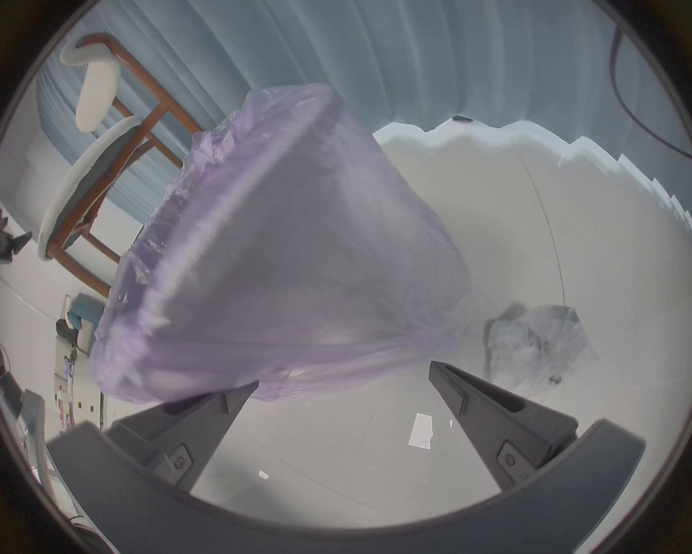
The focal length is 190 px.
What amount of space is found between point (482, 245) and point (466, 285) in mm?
75

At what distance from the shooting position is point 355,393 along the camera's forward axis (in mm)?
216

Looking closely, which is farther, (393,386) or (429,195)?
(429,195)

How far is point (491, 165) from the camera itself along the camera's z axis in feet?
0.97

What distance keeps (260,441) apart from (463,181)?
1.917 feet

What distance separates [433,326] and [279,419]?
0.26 metres

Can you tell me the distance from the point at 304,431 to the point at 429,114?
684 mm

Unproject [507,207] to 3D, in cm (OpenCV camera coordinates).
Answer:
(28.7, -12.3, 25.2)

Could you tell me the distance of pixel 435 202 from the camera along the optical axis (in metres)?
0.31

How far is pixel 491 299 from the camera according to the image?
0.698 ft

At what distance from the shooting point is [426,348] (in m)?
0.21

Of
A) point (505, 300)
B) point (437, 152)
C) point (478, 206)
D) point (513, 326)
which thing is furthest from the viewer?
point (437, 152)

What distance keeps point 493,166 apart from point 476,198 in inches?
4.69

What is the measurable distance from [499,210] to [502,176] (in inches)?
4.08

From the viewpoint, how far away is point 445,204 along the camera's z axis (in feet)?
0.98

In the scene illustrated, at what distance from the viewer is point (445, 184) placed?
0.31 m

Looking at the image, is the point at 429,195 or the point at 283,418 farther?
the point at 429,195

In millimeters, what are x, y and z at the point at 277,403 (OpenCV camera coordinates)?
(-103, 192, 244)

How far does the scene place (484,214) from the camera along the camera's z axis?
0.27m

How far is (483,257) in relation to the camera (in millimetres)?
239

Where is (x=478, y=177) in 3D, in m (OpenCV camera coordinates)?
(0.266, -0.198, 0.295)

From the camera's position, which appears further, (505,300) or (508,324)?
(505,300)

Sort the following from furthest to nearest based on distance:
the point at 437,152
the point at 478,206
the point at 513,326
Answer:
the point at 437,152 > the point at 478,206 > the point at 513,326
